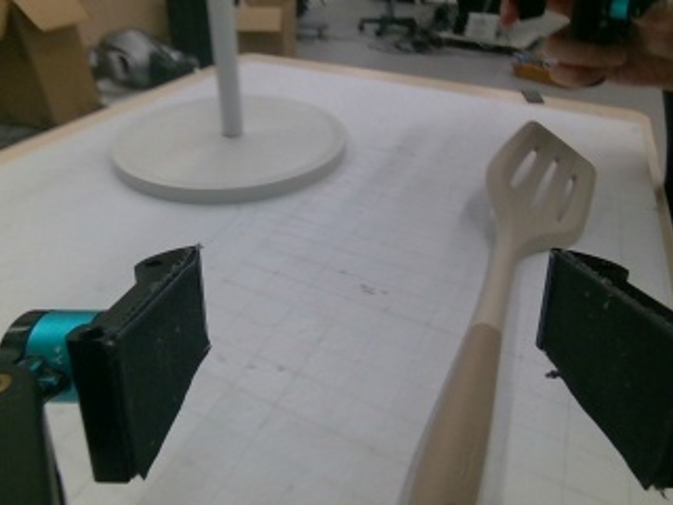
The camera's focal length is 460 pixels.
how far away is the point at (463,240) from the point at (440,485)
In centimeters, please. 17.3 centimeters
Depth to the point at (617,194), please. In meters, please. 0.367 meters
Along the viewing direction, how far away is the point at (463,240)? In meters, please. 0.310 meters
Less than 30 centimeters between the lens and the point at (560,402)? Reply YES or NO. YES
